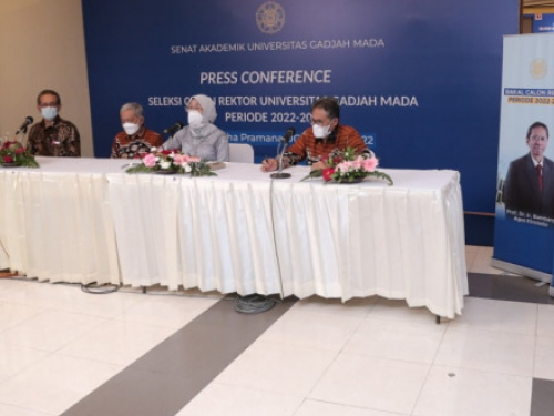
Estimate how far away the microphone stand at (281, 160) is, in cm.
398.0
